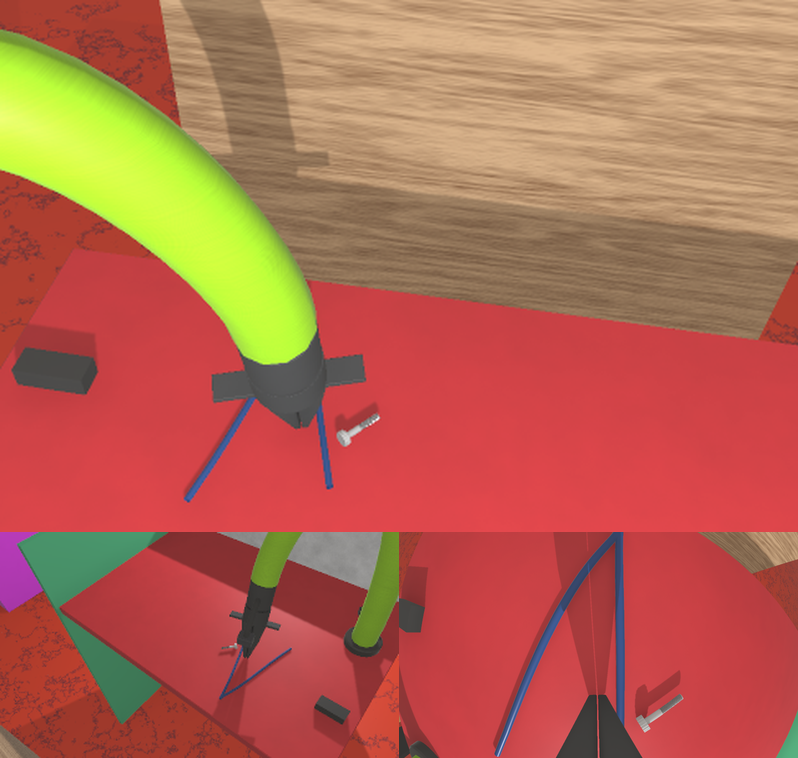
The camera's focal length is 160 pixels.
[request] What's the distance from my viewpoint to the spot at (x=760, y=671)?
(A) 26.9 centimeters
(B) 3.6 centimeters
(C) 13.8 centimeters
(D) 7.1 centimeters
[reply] C
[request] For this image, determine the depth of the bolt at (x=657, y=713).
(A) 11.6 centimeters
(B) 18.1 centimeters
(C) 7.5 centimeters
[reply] A
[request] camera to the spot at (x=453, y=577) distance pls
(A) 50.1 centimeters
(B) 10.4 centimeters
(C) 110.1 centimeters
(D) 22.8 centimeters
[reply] B
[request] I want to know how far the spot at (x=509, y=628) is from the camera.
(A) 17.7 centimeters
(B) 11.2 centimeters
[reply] B
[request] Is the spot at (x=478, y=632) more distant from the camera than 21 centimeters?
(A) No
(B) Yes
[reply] A
